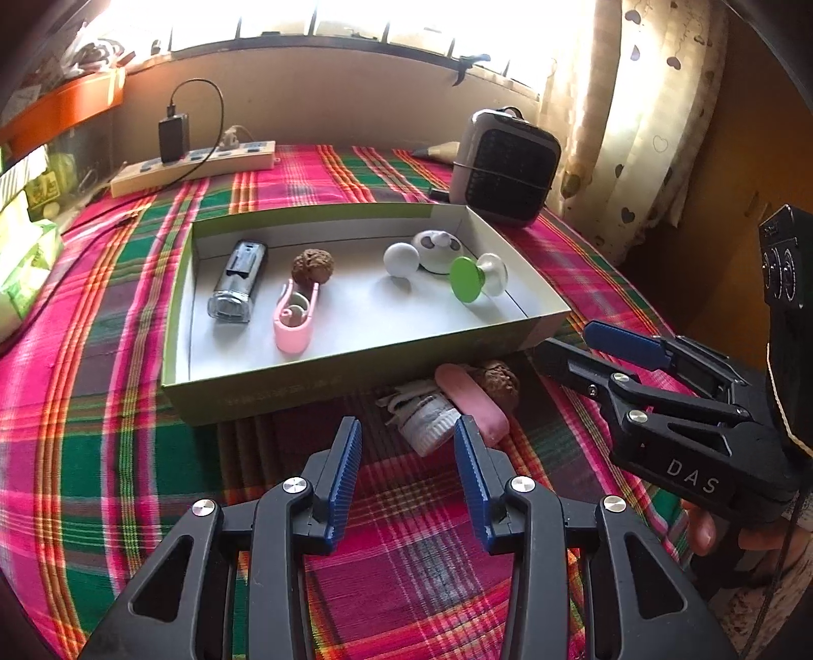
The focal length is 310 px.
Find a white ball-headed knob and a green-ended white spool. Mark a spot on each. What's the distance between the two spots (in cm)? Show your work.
White ball-headed knob: at (402, 259), depth: about 21.7 cm
Green-ended white spool: at (475, 277), depth: about 20.6 cm
Gap in the image plane: about 5.2 cm
Depth gap = 21.7 - 20.6 = 1.1 cm
Straight-line distance = sqrt(gap in the image plane^2 + depth gap^2) = sqrt(5.2^2 + 1.1^2) = 5.3 cm
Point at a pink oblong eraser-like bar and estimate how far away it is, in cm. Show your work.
Location: (473, 401)
Edges: (442, 365), (502, 438)
Span in the image = sqrt((502 - 442)^2 + (438 - 365)^2) = 94 px
Actual span: about 4.7 cm
Distance = focal length * actual span / span in the image = 310 * 4.7 / 94 = 15.5 cm
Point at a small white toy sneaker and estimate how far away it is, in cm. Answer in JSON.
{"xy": [422, 414], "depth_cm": 13.5}
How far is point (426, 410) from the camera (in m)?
0.136
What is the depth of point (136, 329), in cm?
14.8
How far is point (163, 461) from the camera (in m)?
0.109
